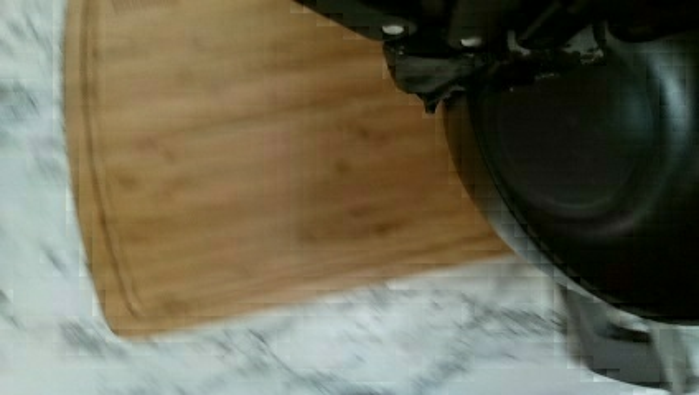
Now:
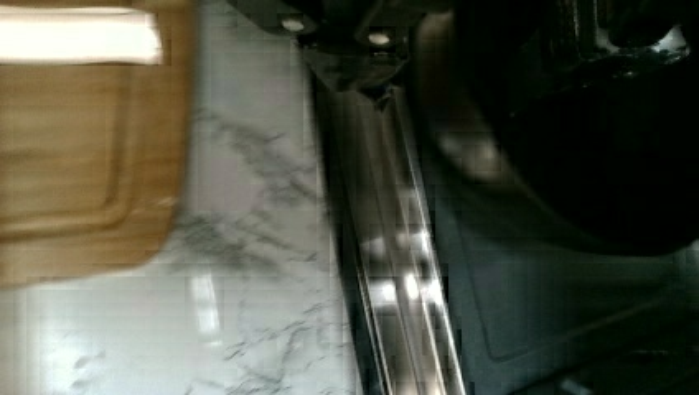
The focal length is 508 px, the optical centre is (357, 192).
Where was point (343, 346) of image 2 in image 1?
out of view
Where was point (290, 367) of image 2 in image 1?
out of view
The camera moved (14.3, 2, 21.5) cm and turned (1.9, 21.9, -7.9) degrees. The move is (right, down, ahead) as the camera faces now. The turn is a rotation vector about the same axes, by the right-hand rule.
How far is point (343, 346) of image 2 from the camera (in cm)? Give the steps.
In image 1: out of view, so can't triangulate
Depth by eye ≈ 23.7 cm
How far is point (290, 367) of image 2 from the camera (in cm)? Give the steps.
In image 1: out of view, so can't triangulate
Depth by eye ≈ 22.5 cm
